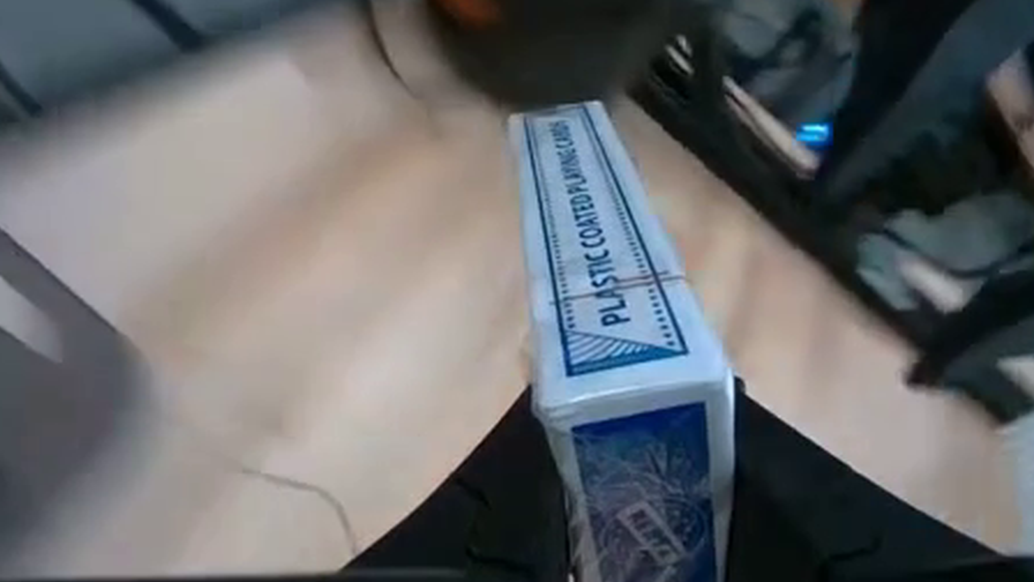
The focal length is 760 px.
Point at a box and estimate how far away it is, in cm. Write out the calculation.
Pixel: (633, 377)
Opposite edges: (540, 417), (733, 399)
Span in pixels = sqrt((733 - 540)^2 + (417 - 399)^2) = 194 px
Physical span: about 2.0 cm
Distance = focal length * physical span / span in pixels = 760 * 2.0 / 194 = 7.8 cm
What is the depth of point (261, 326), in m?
0.29
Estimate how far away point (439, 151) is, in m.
0.41
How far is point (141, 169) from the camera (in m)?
0.30
